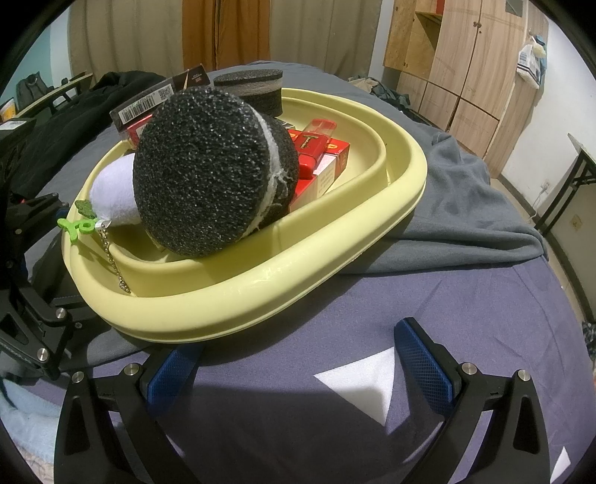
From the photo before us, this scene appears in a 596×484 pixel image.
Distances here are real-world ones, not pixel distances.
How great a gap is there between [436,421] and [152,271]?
0.484 ft

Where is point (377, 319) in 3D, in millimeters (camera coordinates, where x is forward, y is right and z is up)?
(113, 41, -37)

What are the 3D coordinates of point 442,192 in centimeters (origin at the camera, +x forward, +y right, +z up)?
(14.4, 10.7, 4.3)

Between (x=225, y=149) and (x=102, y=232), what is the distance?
7.1 cm

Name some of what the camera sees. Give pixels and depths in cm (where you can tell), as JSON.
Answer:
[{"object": "grey blanket", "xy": [466, 209], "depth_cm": 14.1}, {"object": "red lighter", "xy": [317, 138]}, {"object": "pale yellow basin", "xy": [261, 294], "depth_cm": 6.8}]

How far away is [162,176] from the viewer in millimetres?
67

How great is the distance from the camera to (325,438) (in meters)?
0.076

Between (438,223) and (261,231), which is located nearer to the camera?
(261,231)

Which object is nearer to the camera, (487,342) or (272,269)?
(272,269)

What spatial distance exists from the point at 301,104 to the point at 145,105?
0.470ft

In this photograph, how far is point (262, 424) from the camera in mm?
79

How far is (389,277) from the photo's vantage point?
129 millimetres

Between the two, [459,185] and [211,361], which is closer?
[211,361]

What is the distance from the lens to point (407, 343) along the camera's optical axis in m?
0.092

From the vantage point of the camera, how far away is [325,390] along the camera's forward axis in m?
0.091

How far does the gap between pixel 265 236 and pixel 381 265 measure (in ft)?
0.245

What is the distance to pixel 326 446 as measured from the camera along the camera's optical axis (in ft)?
0.240

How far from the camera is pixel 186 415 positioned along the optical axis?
7.7cm
